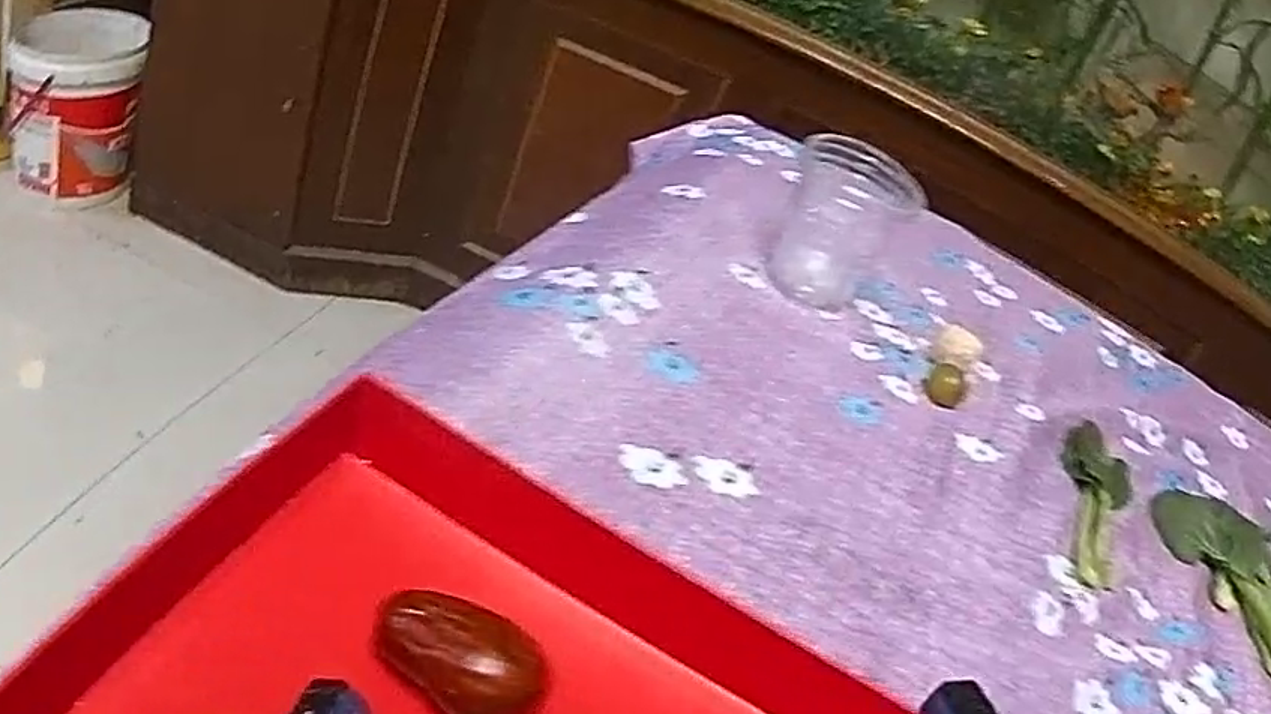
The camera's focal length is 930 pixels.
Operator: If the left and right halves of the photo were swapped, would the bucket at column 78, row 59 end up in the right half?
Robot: Yes.
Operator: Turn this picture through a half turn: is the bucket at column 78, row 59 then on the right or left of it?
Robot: Right.
